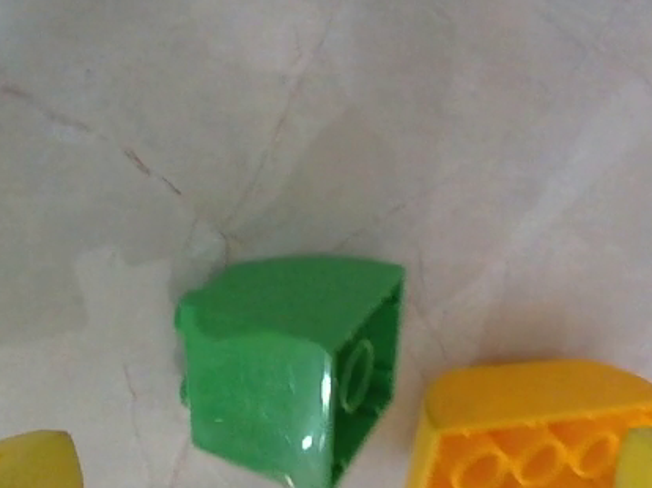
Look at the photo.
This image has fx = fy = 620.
Question: which way does the green lego located at (x=290, y=337) need to move to get to the yellow lego located at (x=517, y=439)? left or right?
Answer: Right.

Question: Is the gripper opening of 80 millimetres wide enough to fit around the green lego located at (x=290, y=337)? Reply YES or NO.
Answer: YES.

Question: To place the yellow lego located at (x=517, y=439) at the green lego located at (x=290, y=337), would a person move it down or up in the picture?
Answer: Up.

